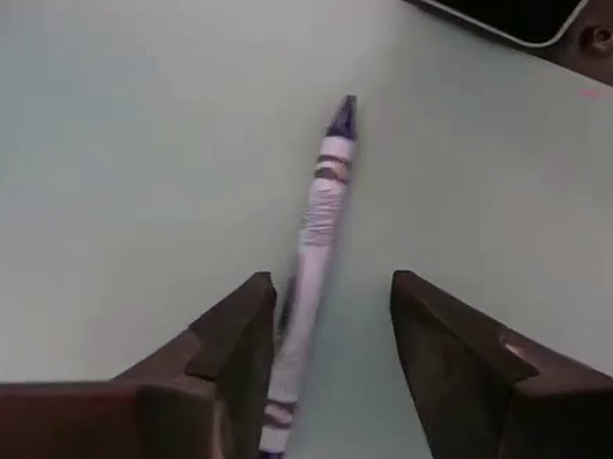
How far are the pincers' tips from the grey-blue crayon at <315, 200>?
About 0.024 meters.
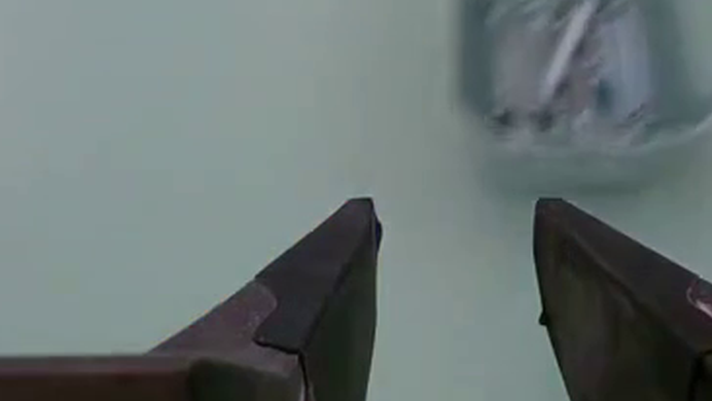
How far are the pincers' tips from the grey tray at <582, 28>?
About 0.220 meters.
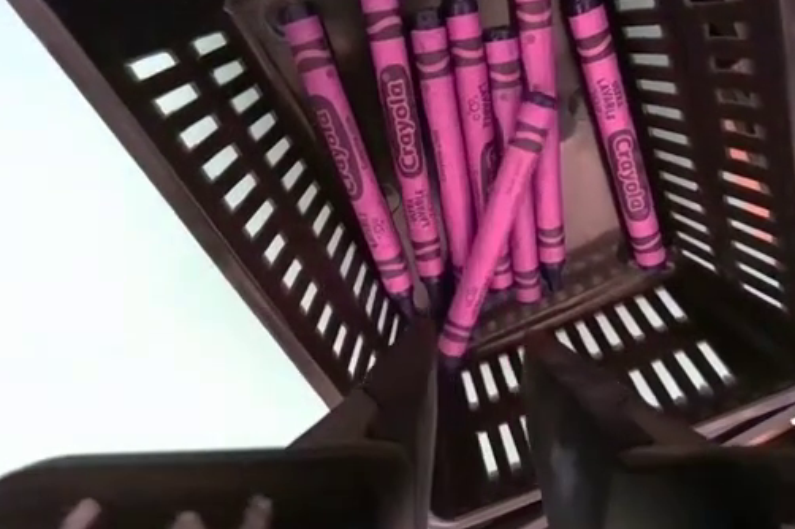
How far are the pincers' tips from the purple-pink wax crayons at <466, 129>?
About 0.057 meters.
